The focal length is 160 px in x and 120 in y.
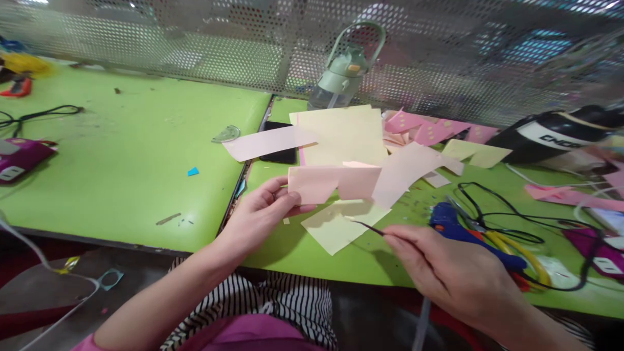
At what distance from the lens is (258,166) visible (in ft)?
0.998

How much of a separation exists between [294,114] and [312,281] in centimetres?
60.1

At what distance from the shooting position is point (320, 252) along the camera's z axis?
24.8cm

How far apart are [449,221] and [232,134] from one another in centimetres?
45.9

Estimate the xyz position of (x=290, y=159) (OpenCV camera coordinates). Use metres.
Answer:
(-0.047, -0.044, 0.338)

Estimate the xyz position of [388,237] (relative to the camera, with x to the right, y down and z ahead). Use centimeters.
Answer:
(7.0, 8.1, 18.6)

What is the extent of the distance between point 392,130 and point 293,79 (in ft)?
1.109

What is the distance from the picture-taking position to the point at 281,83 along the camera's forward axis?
478 mm

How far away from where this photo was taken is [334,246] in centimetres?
26.1

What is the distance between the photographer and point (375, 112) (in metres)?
0.482

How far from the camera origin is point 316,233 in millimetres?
262

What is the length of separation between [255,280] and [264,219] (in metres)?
0.471

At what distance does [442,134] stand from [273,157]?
437 mm

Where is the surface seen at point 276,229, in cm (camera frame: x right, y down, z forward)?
(-5.5, 10.9, 24.2)

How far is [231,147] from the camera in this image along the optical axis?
1.005 feet

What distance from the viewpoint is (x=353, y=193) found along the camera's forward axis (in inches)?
9.74

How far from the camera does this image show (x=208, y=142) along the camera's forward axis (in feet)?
0.986

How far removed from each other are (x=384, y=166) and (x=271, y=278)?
0.508 metres
